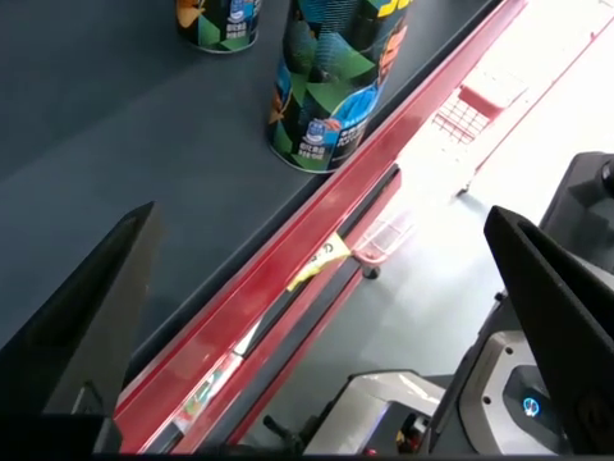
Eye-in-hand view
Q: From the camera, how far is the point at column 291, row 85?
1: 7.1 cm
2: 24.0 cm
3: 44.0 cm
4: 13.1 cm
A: 2: 24.0 cm
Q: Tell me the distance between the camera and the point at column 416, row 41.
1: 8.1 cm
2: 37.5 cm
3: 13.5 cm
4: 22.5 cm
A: 2: 37.5 cm
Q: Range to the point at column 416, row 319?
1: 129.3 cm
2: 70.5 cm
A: 1: 129.3 cm
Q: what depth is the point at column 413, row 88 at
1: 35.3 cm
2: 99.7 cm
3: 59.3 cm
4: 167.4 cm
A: 1: 35.3 cm
